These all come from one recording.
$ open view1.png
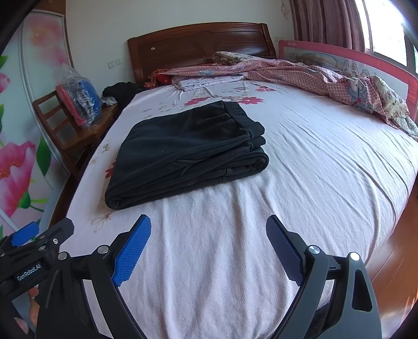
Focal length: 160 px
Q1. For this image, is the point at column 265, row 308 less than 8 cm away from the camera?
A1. No

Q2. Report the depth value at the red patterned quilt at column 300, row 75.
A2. 69 cm

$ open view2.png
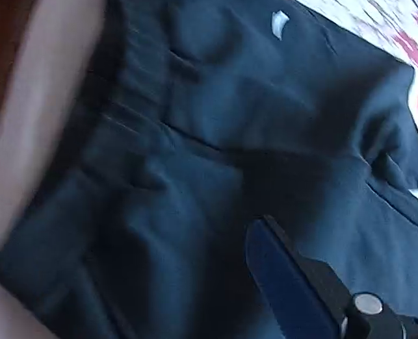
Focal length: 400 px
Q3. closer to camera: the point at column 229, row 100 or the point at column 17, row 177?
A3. The point at column 17, row 177

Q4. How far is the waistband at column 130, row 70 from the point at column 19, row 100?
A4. 8 cm

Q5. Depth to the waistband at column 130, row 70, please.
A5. 27 cm

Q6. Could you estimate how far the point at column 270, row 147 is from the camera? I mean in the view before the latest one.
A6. 33 cm

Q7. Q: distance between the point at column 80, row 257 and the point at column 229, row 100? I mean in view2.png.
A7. 17 cm

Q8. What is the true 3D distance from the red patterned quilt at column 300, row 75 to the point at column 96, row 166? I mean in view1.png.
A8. 105 cm

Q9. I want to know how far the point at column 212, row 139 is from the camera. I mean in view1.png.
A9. 29 cm

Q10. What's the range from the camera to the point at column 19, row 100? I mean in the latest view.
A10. 25 cm

